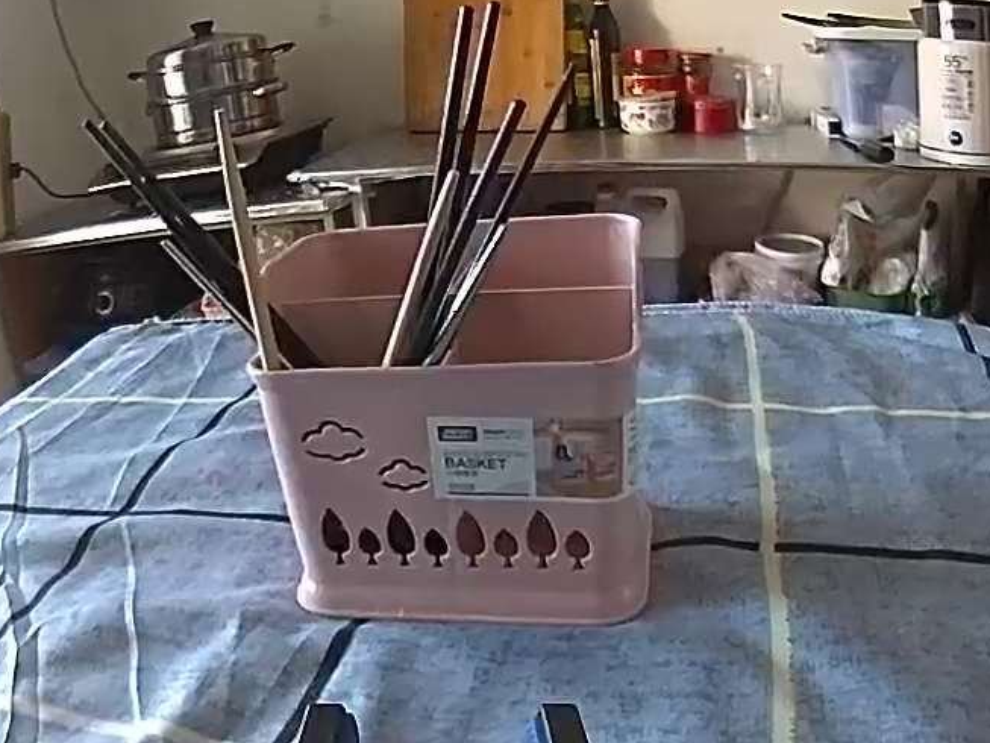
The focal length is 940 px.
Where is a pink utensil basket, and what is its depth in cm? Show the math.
Pixel: (469, 485)
Edge pixels: (269, 431), (633, 418)
Apparent span = √((633 − 269)² + (431 − 418)²) = 364 px
True span ≈ 13.9 cm
Depth = focal length × true span ÷ apparent span = 940 × 13.9 ÷ 364 = 35.9 cm
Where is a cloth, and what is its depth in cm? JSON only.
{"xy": [940, 684], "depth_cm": 29.3}
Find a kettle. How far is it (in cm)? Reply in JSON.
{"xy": [966, 40], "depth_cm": 101.3}
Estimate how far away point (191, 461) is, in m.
0.525
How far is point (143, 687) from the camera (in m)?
0.355
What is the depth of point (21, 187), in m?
1.614
